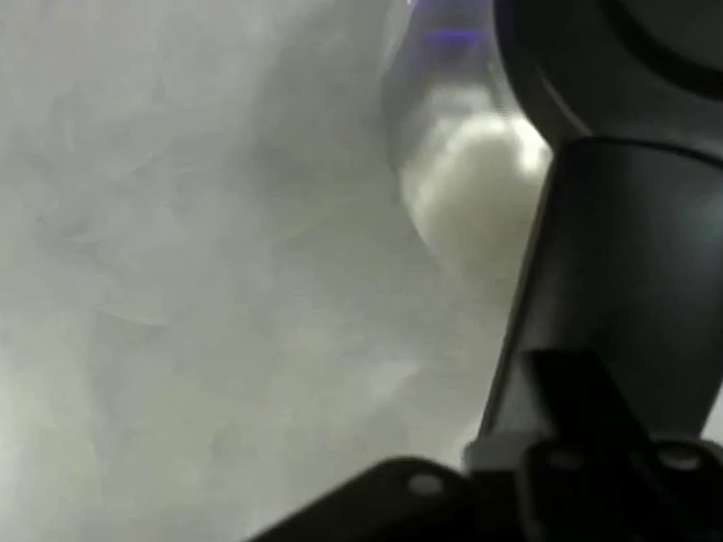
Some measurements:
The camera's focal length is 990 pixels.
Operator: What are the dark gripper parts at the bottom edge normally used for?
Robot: Grasping and holding objects
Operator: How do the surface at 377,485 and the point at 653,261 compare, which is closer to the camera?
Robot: surface at 377,485
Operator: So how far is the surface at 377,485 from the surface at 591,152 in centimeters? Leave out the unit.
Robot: 8.5
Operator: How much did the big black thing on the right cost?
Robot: Can't tell from the photo
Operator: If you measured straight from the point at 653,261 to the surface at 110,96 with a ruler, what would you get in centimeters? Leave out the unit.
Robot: 30.2
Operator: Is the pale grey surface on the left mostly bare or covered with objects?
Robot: Mostly bare
